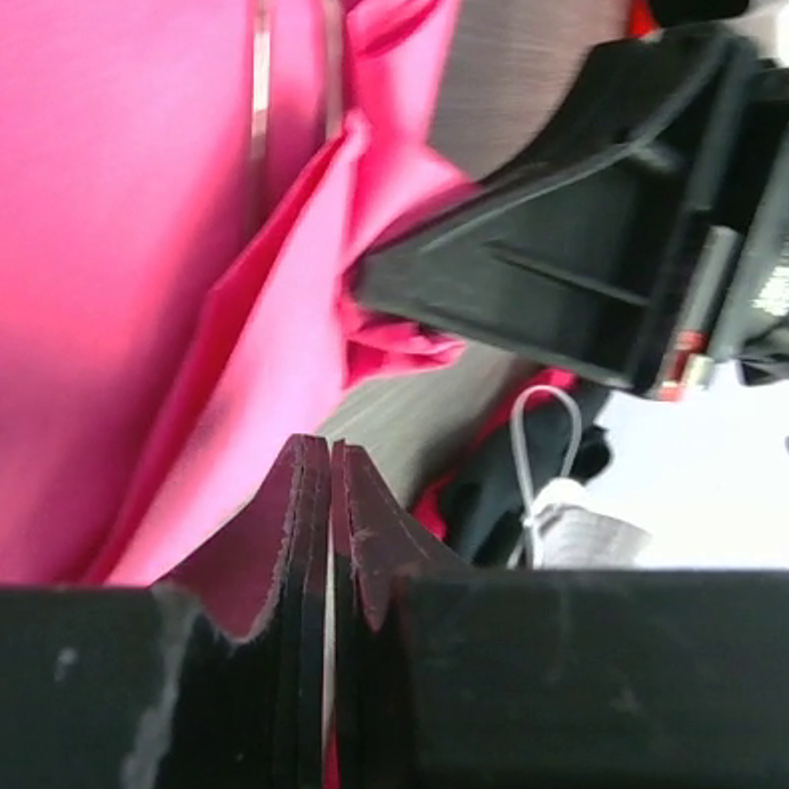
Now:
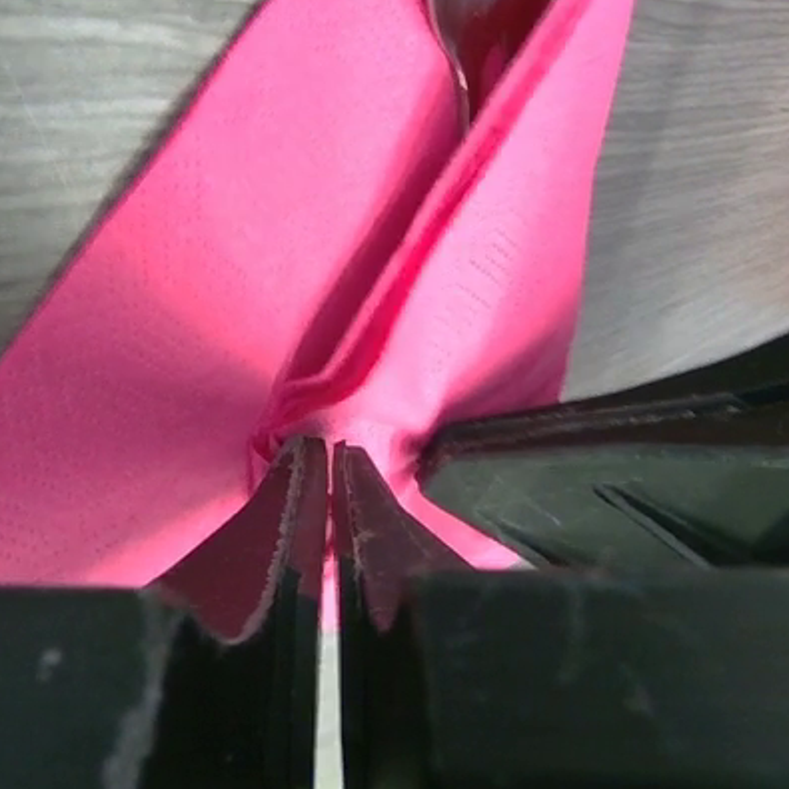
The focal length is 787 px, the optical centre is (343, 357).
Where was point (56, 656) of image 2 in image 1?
on the gripper
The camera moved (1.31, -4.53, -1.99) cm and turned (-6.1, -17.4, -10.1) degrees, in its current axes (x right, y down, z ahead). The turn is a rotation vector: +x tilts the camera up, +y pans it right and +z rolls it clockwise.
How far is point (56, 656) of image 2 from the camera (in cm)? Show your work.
In image 1: it moves with the camera, so can't triangulate
Depth by eye ≈ 3.2 cm
